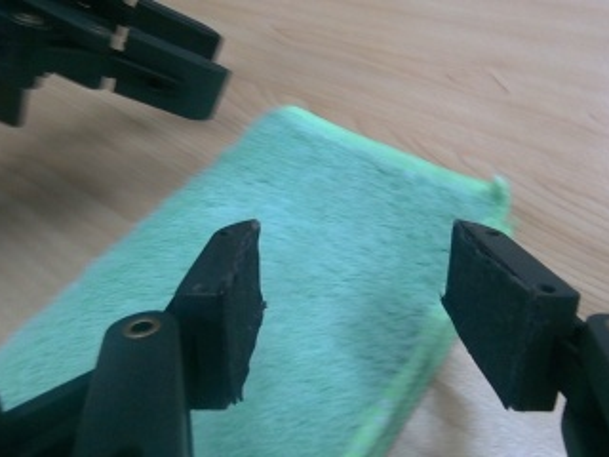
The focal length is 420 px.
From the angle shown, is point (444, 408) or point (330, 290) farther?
point (330, 290)

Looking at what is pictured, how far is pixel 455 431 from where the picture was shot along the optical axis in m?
0.117

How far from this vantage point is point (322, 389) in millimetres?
130

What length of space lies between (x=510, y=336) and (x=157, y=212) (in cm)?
16.0

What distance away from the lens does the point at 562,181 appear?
161 millimetres

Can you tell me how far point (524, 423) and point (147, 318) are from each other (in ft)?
0.355

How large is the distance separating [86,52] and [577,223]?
18.3 cm

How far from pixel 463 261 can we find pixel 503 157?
0.341 feet

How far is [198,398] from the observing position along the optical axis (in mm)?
73

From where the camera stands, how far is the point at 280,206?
0.178 meters

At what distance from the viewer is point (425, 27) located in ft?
0.794

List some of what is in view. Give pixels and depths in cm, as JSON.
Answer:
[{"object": "cloth", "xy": [335, 248], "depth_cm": 15.9}]

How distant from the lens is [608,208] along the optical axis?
0.492 feet

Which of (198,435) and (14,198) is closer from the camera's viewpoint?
(198,435)

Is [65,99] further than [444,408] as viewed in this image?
Yes

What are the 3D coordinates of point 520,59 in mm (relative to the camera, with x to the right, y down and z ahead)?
(112, -87, 209)

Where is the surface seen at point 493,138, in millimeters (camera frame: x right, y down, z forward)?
(85, -40, 181)

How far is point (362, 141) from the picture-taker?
0.630 feet
